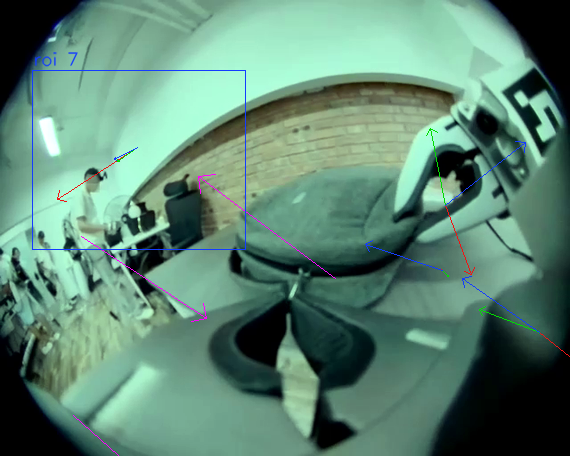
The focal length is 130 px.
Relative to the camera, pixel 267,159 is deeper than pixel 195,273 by 57 cm.
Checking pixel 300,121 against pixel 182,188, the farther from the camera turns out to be pixel 182,188.
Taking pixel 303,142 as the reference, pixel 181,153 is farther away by 30 cm.
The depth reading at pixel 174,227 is 107 cm.
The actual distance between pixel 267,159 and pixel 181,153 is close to 98 cm.
